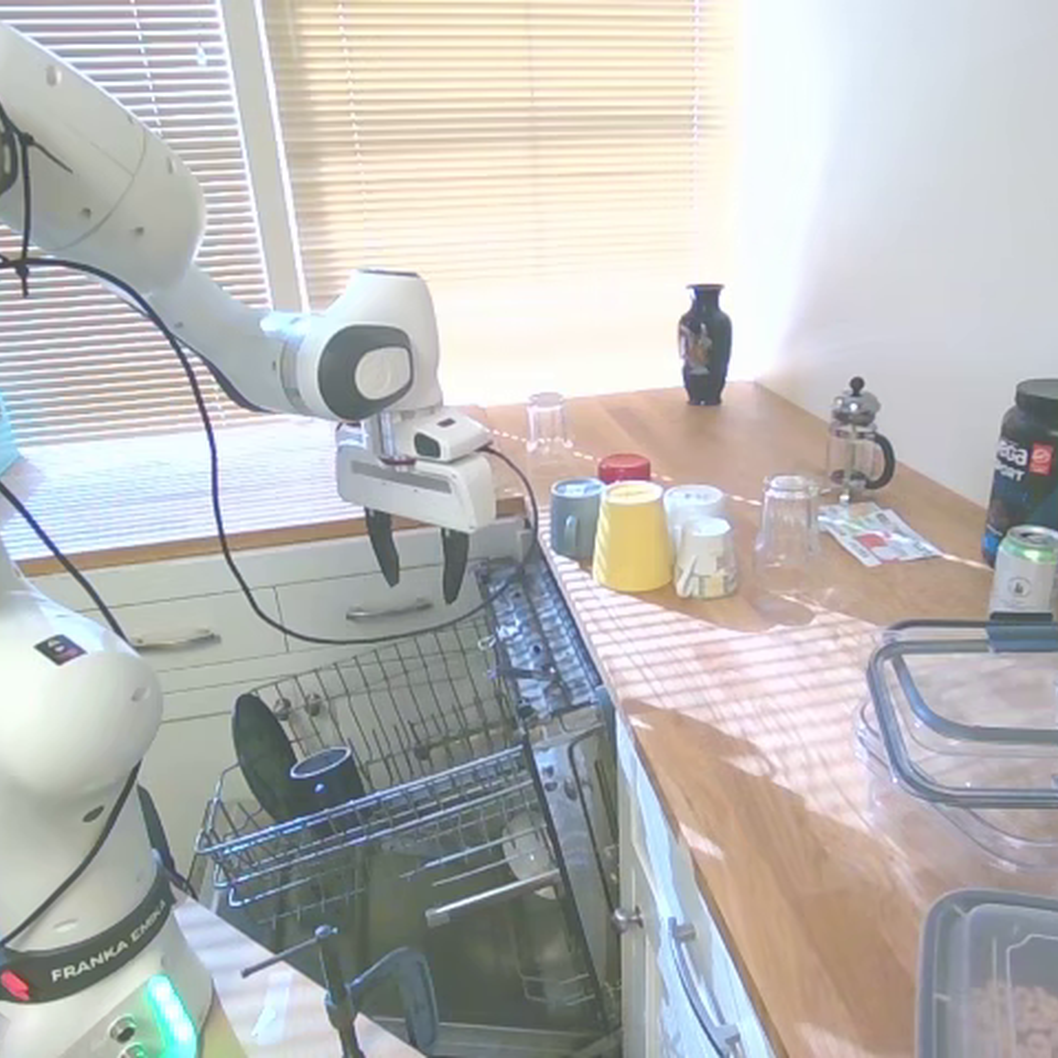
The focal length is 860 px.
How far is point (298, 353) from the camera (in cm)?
75.4
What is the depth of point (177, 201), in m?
0.58
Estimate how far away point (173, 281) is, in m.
0.62
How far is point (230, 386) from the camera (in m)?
0.81
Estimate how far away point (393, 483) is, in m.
0.91
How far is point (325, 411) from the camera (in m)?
0.77
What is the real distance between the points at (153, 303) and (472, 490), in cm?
32.5
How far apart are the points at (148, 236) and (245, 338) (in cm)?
21.9
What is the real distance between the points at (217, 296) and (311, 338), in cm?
9.4
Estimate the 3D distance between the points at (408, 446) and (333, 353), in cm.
13.8
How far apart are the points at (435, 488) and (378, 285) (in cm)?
20.6
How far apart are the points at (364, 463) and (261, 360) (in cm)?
18.3
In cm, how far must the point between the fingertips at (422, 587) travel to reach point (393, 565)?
4.4
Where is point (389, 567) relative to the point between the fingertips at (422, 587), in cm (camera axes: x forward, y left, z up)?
0.6, 3.9, 2.2
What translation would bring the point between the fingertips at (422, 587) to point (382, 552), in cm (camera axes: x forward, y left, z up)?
0.1, 4.5, 4.0
